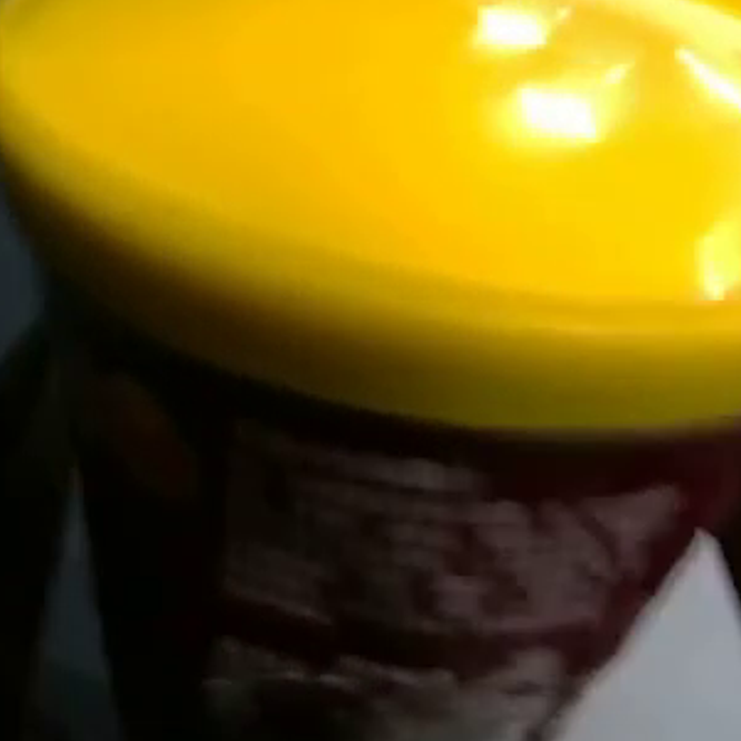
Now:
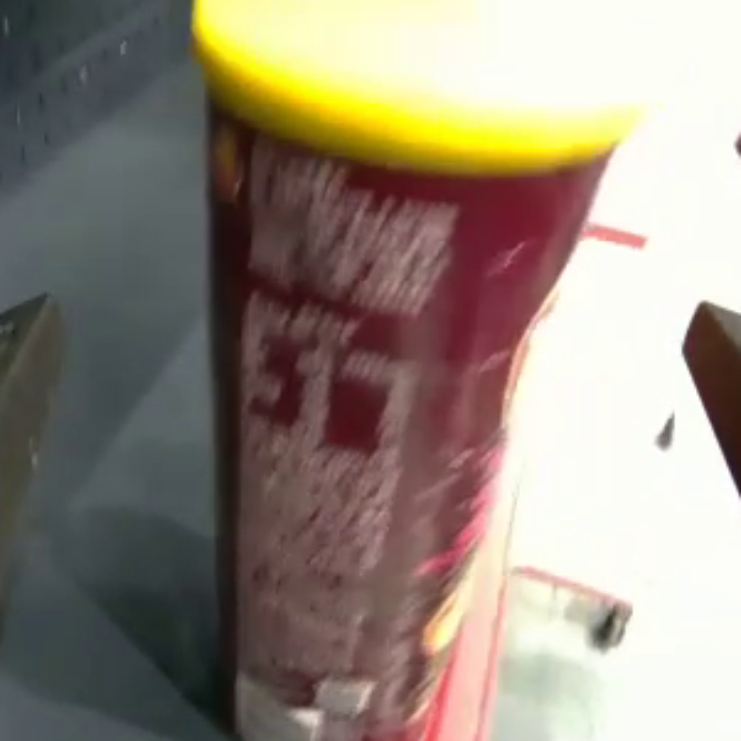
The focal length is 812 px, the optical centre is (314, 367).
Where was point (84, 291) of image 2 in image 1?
out of view
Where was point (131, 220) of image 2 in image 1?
out of view
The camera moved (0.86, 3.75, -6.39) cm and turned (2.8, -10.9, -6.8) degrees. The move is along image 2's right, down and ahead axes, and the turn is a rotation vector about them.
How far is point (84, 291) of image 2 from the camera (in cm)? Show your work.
Match in image 1: out of view, so can't triangulate
Estimated depth ≈ 39.8 cm
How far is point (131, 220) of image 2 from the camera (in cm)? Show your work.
Match in image 1: out of view, so can't triangulate
Estimated depth ≈ 45.1 cm
